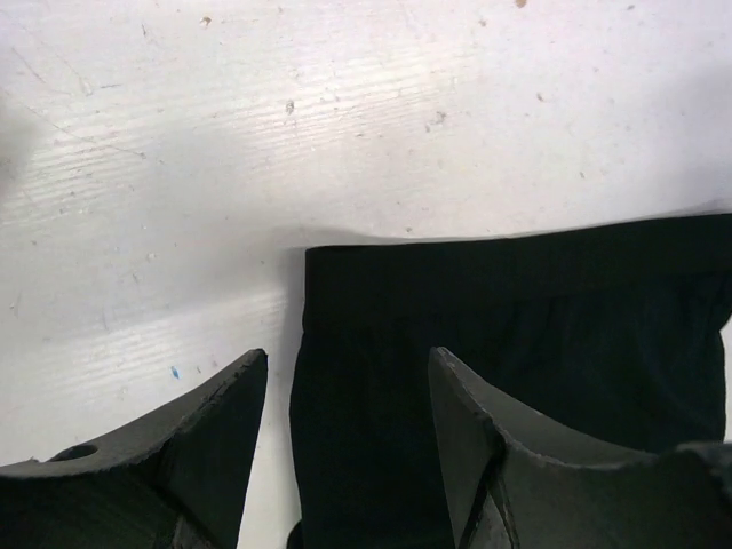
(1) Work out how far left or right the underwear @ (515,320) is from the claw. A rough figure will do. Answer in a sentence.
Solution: I need to move sideways to line up with the underwear @ (515,320), and the move is 9 centimeters to the right.
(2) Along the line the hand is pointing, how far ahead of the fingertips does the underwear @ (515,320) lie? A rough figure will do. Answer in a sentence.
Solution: Moving straight along its axis, the tool tip reaches the level of the underwear @ (515,320) after 7 centimeters.
